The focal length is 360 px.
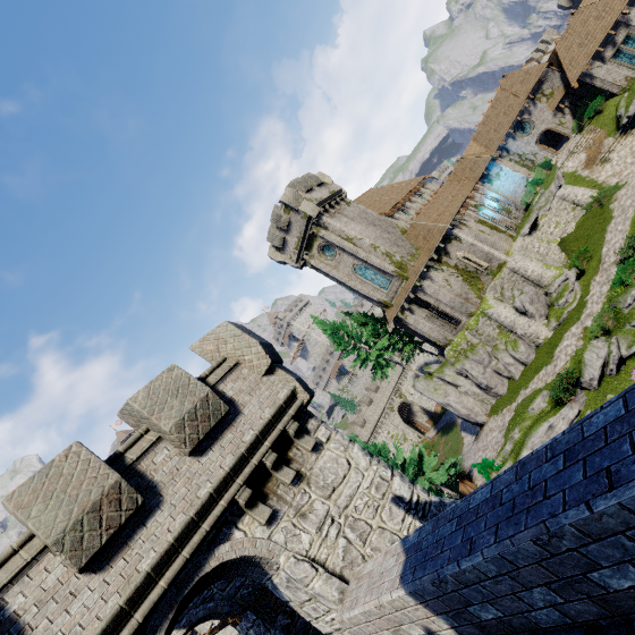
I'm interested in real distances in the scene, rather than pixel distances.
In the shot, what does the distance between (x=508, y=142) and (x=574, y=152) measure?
288 inches

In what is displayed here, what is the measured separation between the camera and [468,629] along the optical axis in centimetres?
460

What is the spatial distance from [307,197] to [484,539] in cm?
3305

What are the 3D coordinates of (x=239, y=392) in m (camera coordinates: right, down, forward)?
(-2.01, 1.94, 9.42)

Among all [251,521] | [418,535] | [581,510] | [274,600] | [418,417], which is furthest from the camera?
[418,417]

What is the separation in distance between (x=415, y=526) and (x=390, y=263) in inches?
1026

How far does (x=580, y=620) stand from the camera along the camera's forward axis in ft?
11.3

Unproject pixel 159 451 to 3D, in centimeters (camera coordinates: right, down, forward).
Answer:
(-342, 290, 791)

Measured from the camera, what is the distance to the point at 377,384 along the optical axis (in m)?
58.8

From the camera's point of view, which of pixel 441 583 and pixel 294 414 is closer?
pixel 441 583

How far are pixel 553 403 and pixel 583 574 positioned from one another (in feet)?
72.8

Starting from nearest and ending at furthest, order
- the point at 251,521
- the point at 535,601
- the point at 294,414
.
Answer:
the point at 535,601 → the point at 251,521 → the point at 294,414

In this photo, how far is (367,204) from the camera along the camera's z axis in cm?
4093

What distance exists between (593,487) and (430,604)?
10.5 ft

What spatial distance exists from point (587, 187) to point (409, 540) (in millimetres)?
37149

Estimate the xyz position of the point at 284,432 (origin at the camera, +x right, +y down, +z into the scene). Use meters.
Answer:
(-0.86, 2.94, 9.37)

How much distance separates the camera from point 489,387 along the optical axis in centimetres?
3007

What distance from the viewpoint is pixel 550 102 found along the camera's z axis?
37.1m

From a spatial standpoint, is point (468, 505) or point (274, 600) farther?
point (274, 600)

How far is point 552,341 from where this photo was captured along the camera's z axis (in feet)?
87.2

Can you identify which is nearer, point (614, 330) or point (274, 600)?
point (274, 600)

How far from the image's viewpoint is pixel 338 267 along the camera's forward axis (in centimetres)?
3523

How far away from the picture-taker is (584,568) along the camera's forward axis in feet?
9.99
